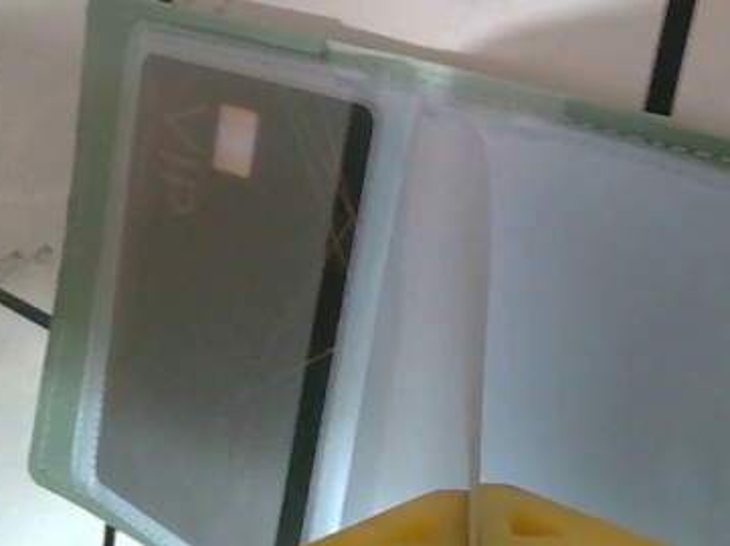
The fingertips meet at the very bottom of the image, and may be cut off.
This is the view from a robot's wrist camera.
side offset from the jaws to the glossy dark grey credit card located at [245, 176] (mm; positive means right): -37
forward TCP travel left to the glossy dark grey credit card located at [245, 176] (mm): 54
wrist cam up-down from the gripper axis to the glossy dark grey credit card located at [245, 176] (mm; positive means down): -22
